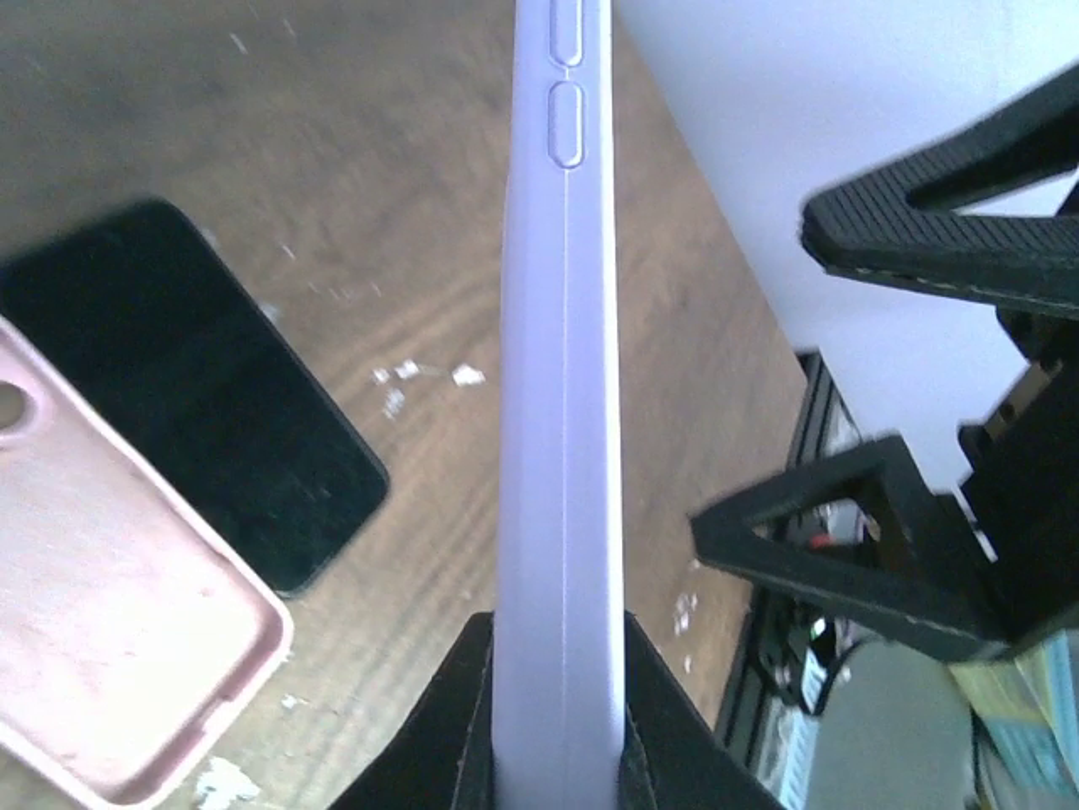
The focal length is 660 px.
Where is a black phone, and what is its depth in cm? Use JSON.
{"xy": [128, 302], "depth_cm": 22.5}
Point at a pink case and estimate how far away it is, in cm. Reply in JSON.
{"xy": [140, 631], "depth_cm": 20.9}
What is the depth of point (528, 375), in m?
0.069
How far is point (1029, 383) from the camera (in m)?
0.170
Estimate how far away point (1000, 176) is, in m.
0.116
